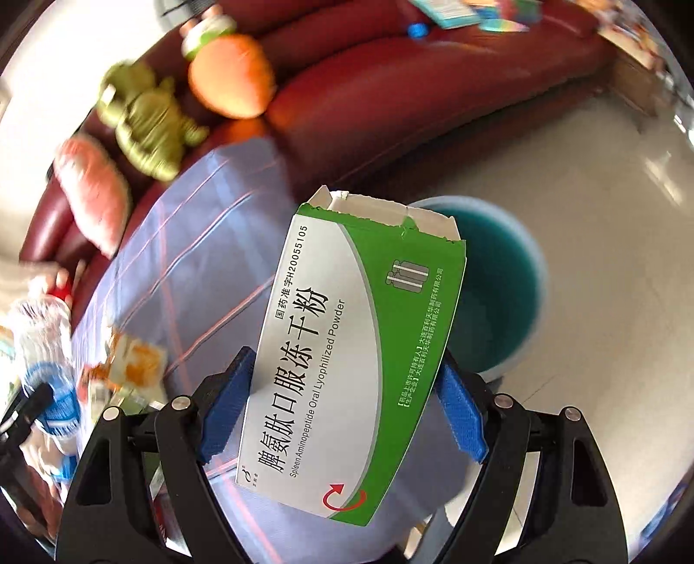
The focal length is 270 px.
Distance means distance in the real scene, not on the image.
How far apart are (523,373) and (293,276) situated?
69.8 centimetres

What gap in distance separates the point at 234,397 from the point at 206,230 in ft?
1.14

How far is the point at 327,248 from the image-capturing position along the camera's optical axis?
0.329ft

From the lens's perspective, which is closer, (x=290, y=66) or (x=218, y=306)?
(x=218, y=306)

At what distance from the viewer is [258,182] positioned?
0.41 m

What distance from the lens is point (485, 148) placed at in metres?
0.65

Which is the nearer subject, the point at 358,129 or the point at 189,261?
the point at 189,261

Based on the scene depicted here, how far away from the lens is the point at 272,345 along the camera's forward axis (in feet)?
0.34

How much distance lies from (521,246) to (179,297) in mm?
464

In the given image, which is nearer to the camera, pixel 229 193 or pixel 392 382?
pixel 392 382

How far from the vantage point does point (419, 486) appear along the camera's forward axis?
161mm

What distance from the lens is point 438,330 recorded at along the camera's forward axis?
92mm

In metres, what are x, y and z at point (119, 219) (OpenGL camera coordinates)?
(-0.805, 0.218, -0.688)

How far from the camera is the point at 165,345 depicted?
0.31 meters

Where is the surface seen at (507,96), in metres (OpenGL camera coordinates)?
(0.441, 0.491, -0.485)

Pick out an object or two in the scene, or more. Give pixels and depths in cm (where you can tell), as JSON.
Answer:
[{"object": "pale floor", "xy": [607, 208]}, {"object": "green-and-white medicine box", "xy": [347, 355], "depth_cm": 9.6}, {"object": "teal bin", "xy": [498, 295], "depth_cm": 35.5}]

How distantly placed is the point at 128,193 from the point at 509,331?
1180mm

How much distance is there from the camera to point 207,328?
0.944 feet
